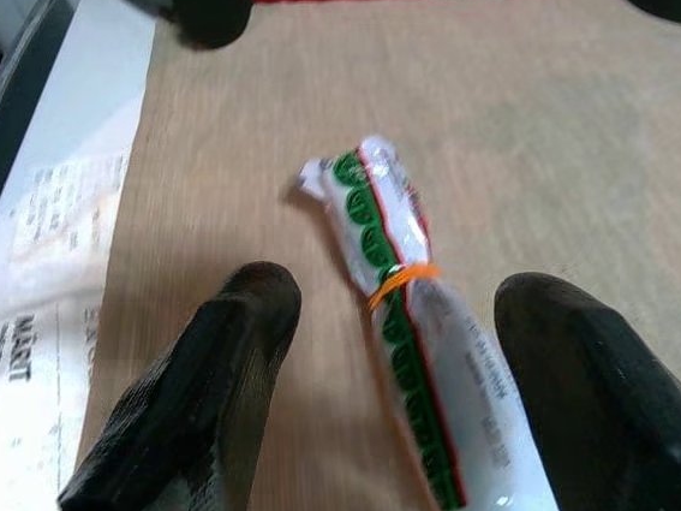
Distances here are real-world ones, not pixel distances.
### Between the spot at column 178, row 143 and the spot at column 220, row 118, what's the distance?
2.4 centimeters

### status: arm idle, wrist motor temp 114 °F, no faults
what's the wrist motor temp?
The wrist motor temp is 114 °F.

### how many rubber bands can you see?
There is one, an orange band.

### If I drew a straight line from the packet located at column 406, row 318 to the spot at column 535, row 331, how long would it be?
6.6 centimeters

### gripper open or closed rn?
It's open, with a clear gap between the fingers.

### Which sits in front relative to the camera, the spot at column 535, row 331 or the packet located at column 406, row 318?
the spot at column 535, row 331

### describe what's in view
A rolled white, green and red packet with an orange band around it lies on a tan, wood-look surface. Two dark gripper fingers sit on either side of it. Printed white paper runs along the left edge, and parts of dark objects show at the top.

